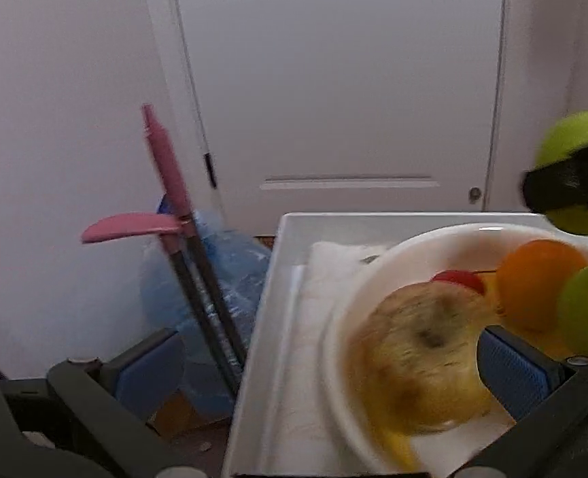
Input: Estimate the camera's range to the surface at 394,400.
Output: 21.4 cm
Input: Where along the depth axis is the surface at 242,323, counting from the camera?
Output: 82.5 cm
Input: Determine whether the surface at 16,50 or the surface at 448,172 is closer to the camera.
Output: The surface at 16,50
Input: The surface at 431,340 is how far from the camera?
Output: 21.3 cm
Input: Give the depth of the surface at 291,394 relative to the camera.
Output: 26.3 cm
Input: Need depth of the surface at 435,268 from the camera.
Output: 30.8 cm
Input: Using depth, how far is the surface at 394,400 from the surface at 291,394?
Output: 6.8 cm
